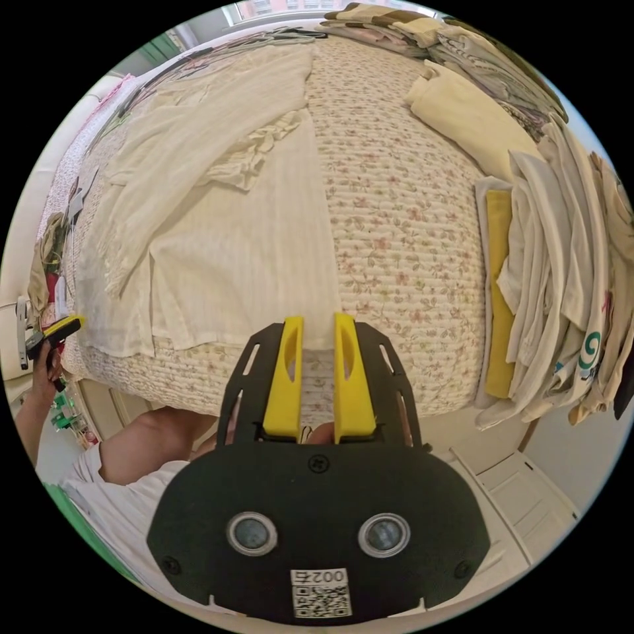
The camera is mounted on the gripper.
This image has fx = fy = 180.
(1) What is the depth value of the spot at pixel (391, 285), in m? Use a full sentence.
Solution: Looking through the camera, the spot at pixel (391, 285) is about 0.209 meters away.
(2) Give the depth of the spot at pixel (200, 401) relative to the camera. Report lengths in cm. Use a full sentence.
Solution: In this image, the depth of the spot at pixel (200, 401) is roughly 24.4 centimeters.
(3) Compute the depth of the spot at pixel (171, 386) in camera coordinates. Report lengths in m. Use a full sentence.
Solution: The range from the camera to the spot at pixel (171, 386) is 0.242 meters.
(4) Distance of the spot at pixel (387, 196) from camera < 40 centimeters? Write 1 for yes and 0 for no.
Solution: 1
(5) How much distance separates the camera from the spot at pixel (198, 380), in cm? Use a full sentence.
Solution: The spot at pixel (198, 380) appears at a camera distance of 23.6 centimeters.
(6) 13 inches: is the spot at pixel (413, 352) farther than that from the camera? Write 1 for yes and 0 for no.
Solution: 0
